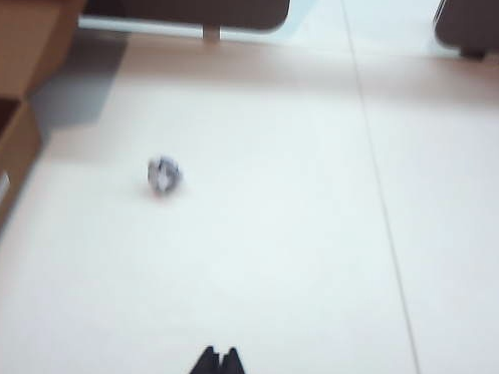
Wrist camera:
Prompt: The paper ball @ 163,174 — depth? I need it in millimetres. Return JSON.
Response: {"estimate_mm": 436}

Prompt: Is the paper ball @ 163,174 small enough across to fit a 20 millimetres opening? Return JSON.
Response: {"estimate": false}

